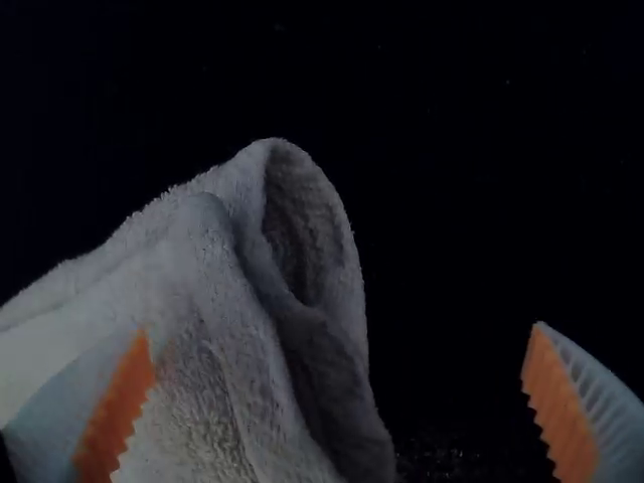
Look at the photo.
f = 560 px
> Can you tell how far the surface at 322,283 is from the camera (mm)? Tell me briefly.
The distance between the lens and the surface at 322,283 is 131 mm.
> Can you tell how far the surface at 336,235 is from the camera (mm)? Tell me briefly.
The distance between the lens and the surface at 336,235 is 135 mm.
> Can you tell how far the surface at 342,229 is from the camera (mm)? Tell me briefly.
The distance between the lens and the surface at 342,229 is 136 mm.
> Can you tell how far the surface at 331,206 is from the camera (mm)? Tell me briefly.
The distance between the lens and the surface at 331,206 is 136 mm.
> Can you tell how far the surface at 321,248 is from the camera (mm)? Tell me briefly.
The distance between the lens and the surface at 321,248 is 132 mm.
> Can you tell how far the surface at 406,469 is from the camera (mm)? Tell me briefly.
The distance between the lens and the surface at 406,469 is 141 mm.
